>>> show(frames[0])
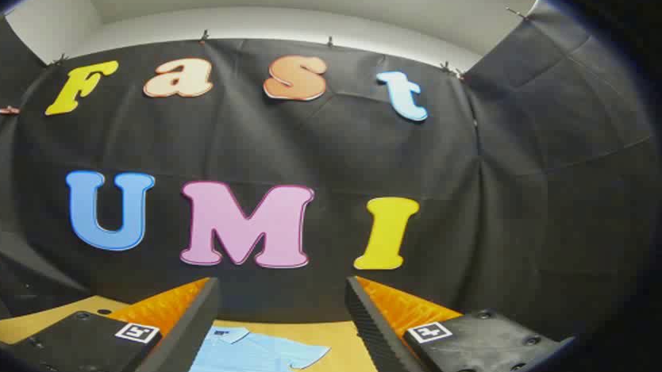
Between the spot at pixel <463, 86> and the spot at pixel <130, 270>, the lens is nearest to the spot at pixel <130, 270>.
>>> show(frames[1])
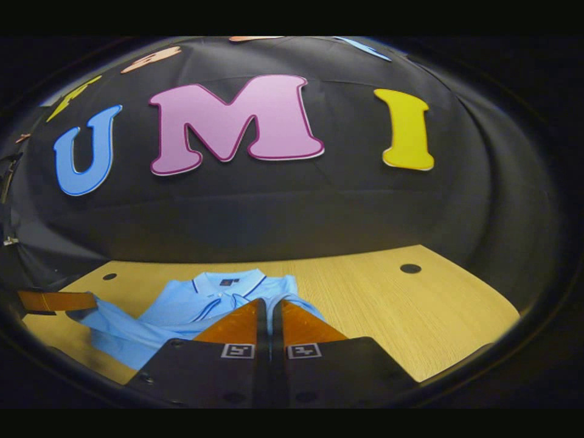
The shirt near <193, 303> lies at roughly 31.4 cm from the camera.
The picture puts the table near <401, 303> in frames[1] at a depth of 27.8 cm.
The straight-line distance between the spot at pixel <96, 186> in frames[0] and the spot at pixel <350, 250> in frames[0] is 86.4 cm.
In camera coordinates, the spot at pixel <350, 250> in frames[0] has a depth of 71.3 cm.
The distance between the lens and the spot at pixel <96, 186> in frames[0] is 47.8 cm.
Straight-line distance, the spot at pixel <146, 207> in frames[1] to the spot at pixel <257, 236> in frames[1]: 34.0 cm.
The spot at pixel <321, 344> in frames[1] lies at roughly 6.3 cm from the camera.
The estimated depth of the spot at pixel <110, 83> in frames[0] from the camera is 44.4 cm.
